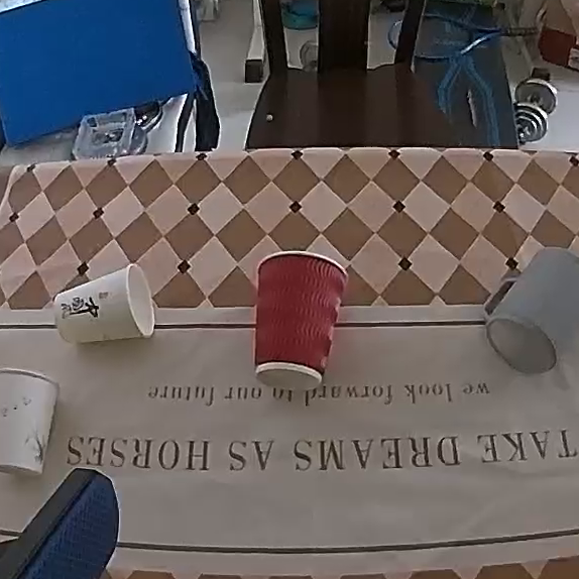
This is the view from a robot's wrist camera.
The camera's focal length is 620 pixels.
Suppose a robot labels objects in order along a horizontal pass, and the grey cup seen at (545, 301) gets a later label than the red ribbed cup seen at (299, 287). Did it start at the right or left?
left

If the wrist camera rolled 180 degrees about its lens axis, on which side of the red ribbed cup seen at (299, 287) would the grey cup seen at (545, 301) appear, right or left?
left

